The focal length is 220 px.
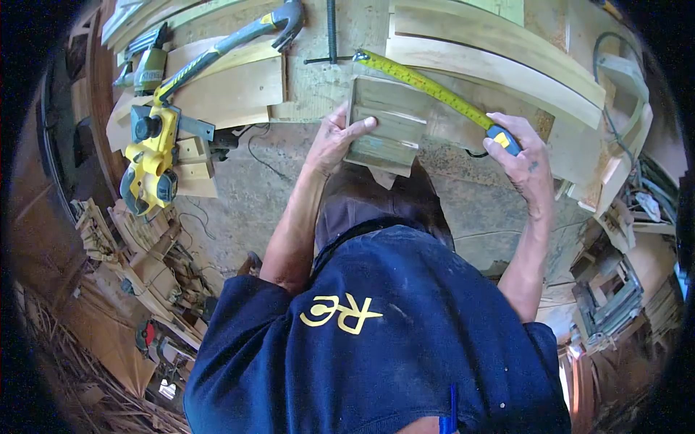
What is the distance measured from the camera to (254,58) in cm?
26.5

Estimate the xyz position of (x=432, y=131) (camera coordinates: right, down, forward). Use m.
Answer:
(0.148, -0.176, 0.365)

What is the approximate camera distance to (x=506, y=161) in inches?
9.37

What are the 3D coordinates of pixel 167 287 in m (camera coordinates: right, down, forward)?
(-1.736, 0.570, 1.518)

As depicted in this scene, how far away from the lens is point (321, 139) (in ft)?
1.106

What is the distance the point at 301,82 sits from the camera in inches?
13.13

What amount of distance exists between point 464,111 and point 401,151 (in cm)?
12.6

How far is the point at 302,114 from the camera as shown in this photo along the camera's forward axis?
375 mm

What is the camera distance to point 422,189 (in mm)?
675

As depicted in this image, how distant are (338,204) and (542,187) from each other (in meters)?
0.440

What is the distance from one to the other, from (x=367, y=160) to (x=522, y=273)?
328 mm

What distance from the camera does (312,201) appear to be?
370 millimetres

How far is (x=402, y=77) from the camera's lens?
24.1cm

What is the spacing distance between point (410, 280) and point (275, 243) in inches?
8.83

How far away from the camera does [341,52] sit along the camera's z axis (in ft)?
0.959

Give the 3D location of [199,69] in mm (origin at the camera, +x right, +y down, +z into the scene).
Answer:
(-271, -282, 253)
